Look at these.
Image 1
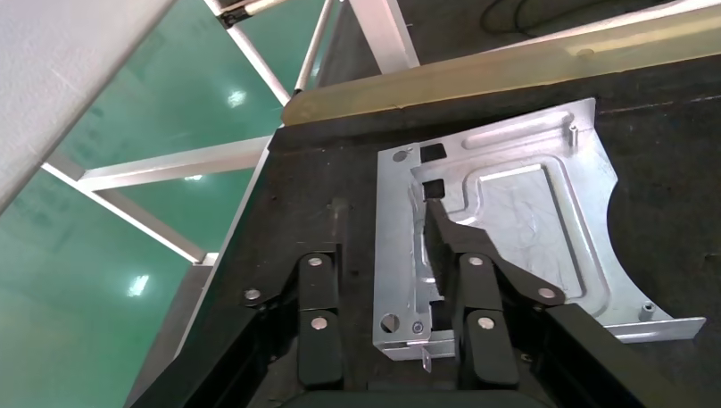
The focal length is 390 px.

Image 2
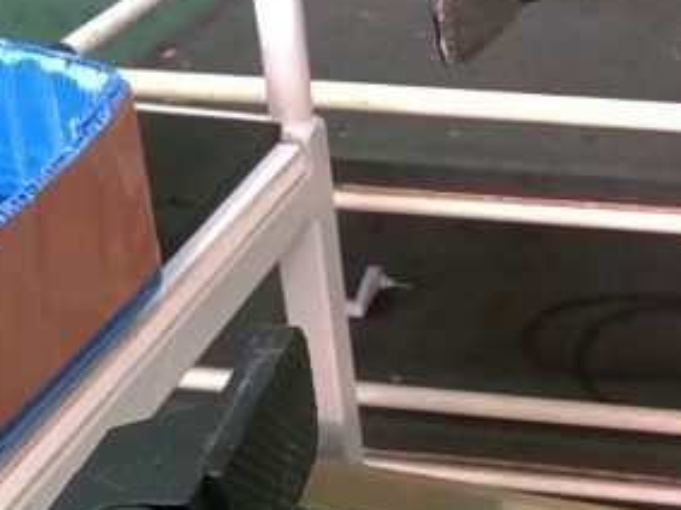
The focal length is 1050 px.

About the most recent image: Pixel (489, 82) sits 117.7 centimeters from the camera.
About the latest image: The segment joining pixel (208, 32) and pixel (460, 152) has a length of 45.9 centimeters.
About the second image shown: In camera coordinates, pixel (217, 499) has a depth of 12.4 centimeters.
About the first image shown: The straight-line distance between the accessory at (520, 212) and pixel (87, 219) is 86.1 centimeters.
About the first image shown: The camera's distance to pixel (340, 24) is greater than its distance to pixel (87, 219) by 55.6 centimeters.
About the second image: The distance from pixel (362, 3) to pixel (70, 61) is 110.8 centimeters.
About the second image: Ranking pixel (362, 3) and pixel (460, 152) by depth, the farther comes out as pixel (362, 3).
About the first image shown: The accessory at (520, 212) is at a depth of 18.8 centimeters.
